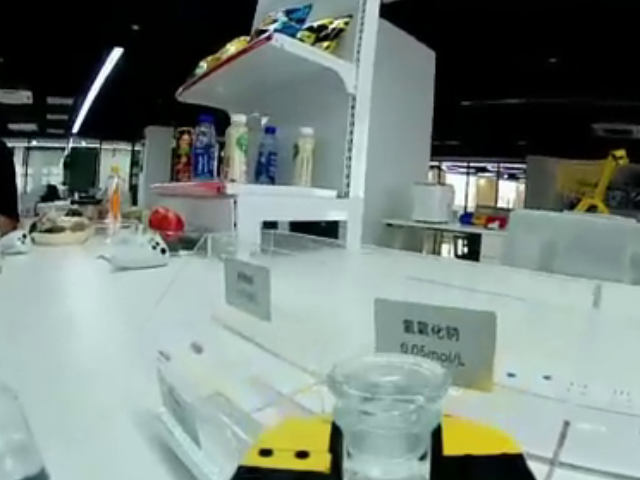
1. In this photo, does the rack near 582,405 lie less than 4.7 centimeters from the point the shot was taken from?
nope
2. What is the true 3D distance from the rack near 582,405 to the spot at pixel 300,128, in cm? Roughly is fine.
110
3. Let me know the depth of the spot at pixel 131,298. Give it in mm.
480
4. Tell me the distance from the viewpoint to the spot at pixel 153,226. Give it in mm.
837
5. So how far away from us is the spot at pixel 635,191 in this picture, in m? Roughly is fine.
3.67
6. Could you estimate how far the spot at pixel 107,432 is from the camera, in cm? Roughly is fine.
19
